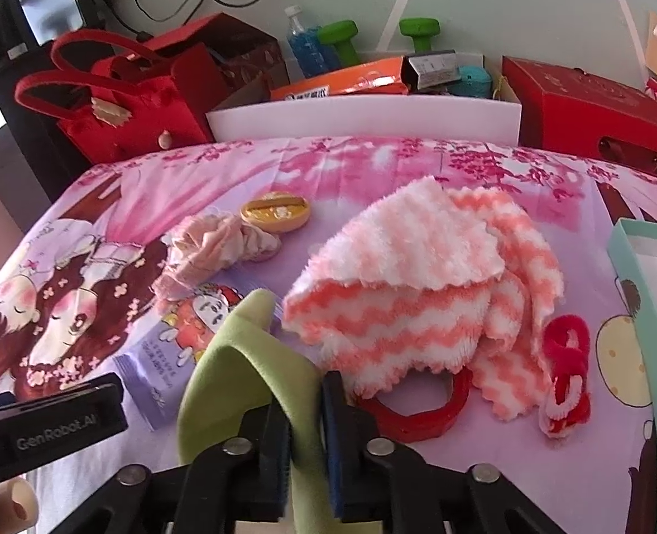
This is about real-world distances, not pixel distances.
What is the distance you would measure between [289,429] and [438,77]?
1.444ft

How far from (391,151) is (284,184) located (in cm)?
11.4

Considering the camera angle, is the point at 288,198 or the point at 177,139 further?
the point at 177,139

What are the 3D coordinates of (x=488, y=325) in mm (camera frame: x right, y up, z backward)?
(72, -25, -141)

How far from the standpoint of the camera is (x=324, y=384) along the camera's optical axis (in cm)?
11.0

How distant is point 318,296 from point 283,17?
0.675 m

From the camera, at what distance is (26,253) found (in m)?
0.290

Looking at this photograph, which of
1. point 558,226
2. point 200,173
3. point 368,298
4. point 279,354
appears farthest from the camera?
point 200,173

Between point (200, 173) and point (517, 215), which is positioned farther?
point (200, 173)

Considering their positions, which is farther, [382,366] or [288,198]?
[288,198]

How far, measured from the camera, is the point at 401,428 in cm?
13.3

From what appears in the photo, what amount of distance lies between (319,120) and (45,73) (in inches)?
13.73

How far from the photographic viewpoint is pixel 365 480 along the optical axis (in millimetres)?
69

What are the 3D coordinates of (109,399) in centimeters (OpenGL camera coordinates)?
(-8.4, -5.0, -10.5)

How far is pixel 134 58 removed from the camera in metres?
0.389

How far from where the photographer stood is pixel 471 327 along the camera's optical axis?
13.7 cm

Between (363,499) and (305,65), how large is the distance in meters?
0.684

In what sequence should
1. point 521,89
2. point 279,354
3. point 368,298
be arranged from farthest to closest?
1. point 521,89
2. point 368,298
3. point 279,354

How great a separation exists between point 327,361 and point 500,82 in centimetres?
48.4

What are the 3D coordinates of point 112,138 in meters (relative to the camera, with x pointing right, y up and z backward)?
(-0.359, 0.227, -0.469)

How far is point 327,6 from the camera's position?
0.528 meters

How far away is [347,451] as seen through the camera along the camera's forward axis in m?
0.076

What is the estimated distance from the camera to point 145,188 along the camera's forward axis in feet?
1.198
